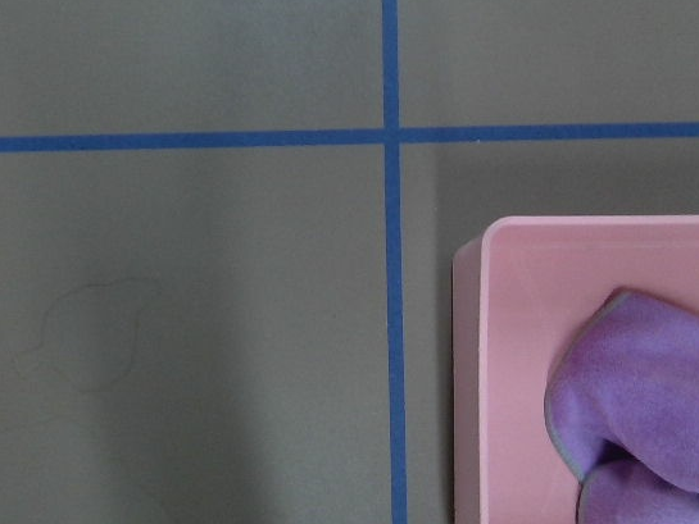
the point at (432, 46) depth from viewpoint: 39.1 centimeters.
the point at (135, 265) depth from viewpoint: 37.7 centimeters.
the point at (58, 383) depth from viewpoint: 37.2 centimeters.
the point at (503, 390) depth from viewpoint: 38.7 centimeters.
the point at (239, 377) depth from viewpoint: 38.0 centimeters.
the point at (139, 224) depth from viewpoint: 37.8 centimeters.
